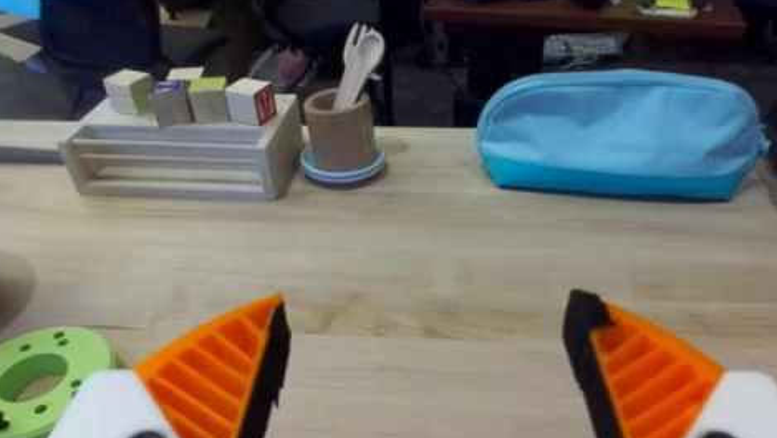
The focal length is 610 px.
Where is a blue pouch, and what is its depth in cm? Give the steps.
Pixel: (628, 135)
Edge pixels: (476, 128), (765, 138)
Span in the image = √((765 − 476)² + (138 − 128)²) = 289 px
True span ≈ 24.2 cm
Distance = focal length × true span / span in the image = 610 × 24.2 / 289 = 51.1 cm
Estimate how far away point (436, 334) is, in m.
0.403
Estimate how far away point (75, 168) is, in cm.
53.1
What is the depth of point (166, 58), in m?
1.967
